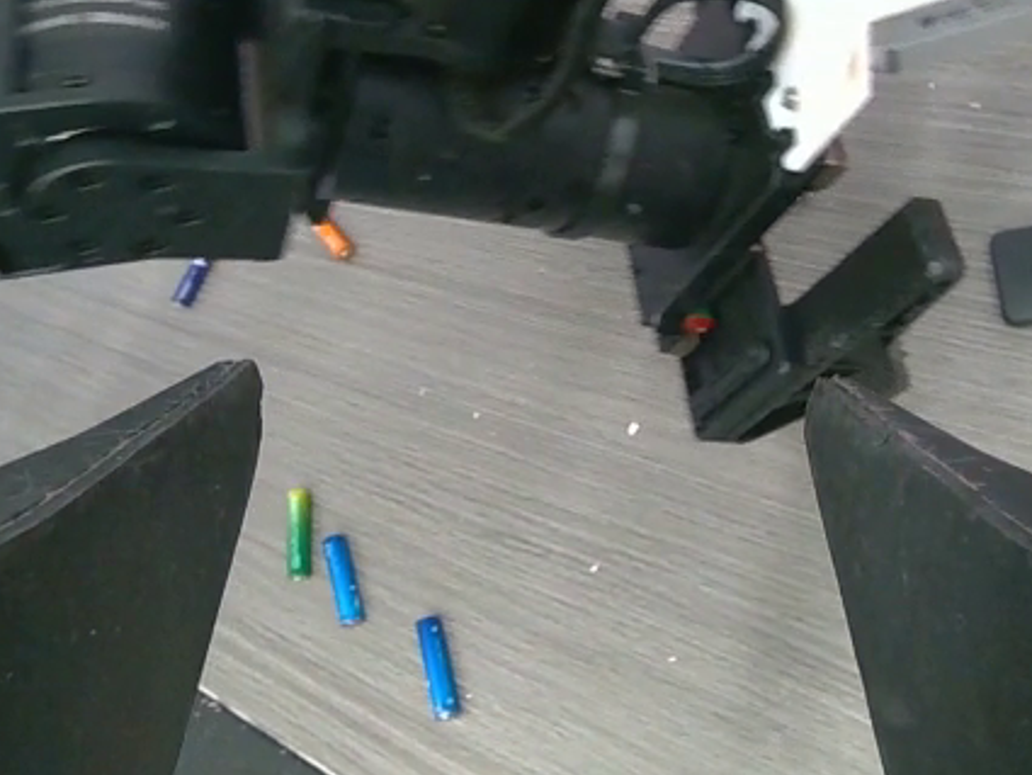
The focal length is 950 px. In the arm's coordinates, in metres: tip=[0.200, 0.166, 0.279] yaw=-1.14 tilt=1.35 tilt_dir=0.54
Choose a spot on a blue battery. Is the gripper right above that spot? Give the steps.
Blue battery: pixel (433, 637)
Spot straight below the gripper: (837, 593)
Error right in the picture: about -0.173 m
Error up in the picture: about -0.011 m
Picture right, in the arm's axes = (cos(yaw), sin(yaw)) = (cos(-1.14), sin(-1.14)) = (0.418, -0.909)
Picture up, in the arm's axes = (-sin(yaw), cos(yaw)) = (0.909, 0.418)
Move = error right * picture right + error up * picture up = -0.173 * (0.418, -0.909) + (-0.011) * (0.909, 0.418) = (-0.082, 0.153) m
New position = tip + move = (0.200, 0.166) + (-0.082, 0.153) = (0.118, 0.319) m
Distance to move = sqrt((-0.082)^2 + 0.153^2) = 0.174 m
Lined up (within 0.02 m)? 0.174 >= 0.02, so no
